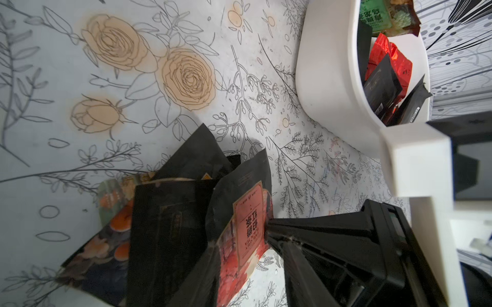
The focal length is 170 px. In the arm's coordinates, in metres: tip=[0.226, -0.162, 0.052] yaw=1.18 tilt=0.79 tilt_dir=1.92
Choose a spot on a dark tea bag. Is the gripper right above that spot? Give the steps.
Dark tea bag: pixel (381, 85)
Spot straight below the gripper: (233, 241)
Error right in the picture ≈ 0.173 m
Error up in the picture ≈ 0.125 m
Picture right, in the arm's axes = (cos(yaw), sin(yaw)) = (cos(1.18), sin(1.18)) = (0.381, 0.925)
Picture up, in the arm's axes = (-sin(yaw), cos(yaw)) = (-0.925, 0.381)
Move = error right × picture right + error up × picture up = 0.173 × (0.381, 0.925) + 0.125 × (-0.925, 0.381) = (-0.050, 0.208) m
Target = tip + move = (0.226, -0.162) + (-0.050, 0.208) = (0.176, 0.046) m
Distance to move = √((-0.050)² + 0.208²) = 0.214 m
Lined up (within 0.02 m)? 0.214 ≥ 0.02, so no
